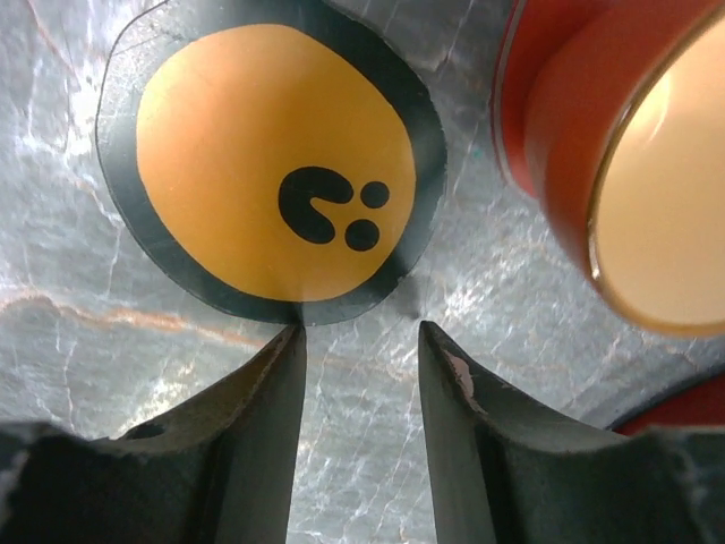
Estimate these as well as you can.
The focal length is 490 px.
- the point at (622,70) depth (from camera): 7.3 centimeters.
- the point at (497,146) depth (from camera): 13.0 centimeters.
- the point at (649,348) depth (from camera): 17.8 centimeters.
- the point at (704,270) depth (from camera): 8.7 centimeters.
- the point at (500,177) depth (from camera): 13.5 centimeters.
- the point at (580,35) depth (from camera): 10.1 centimeters.
